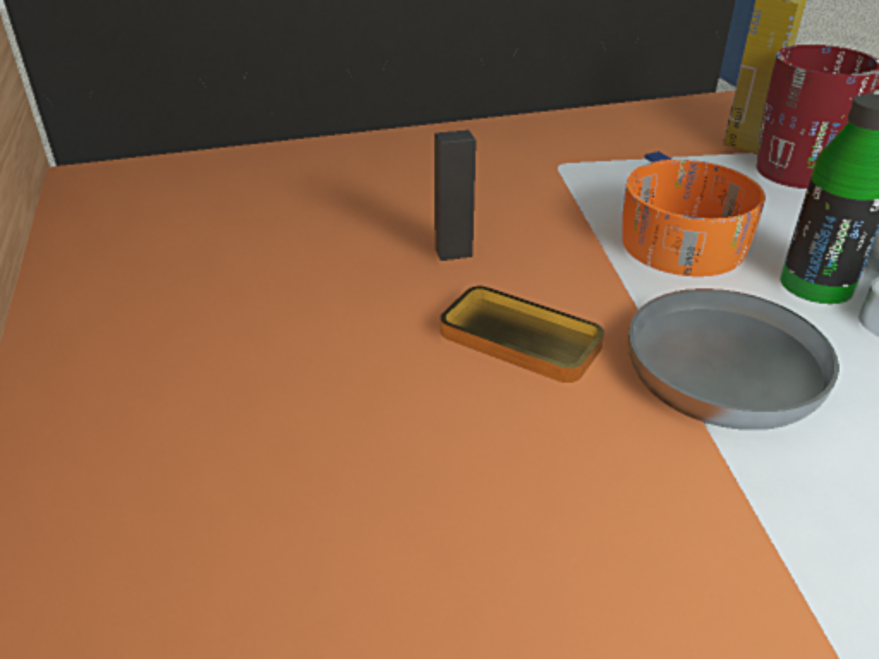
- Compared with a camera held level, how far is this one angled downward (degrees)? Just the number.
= 37
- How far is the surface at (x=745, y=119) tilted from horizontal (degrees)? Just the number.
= 90
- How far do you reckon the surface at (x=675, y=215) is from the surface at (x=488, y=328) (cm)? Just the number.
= 16
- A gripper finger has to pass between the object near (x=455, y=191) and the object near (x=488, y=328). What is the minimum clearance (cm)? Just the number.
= 6
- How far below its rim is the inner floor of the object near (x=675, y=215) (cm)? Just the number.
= 5
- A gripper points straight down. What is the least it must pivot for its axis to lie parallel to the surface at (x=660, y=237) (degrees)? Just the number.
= 3
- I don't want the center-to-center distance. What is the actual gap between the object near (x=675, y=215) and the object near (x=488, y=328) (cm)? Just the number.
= 10
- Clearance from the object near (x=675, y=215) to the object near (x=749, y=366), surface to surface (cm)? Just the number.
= 4
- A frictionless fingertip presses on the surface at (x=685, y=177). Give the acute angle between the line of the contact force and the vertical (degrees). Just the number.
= 88
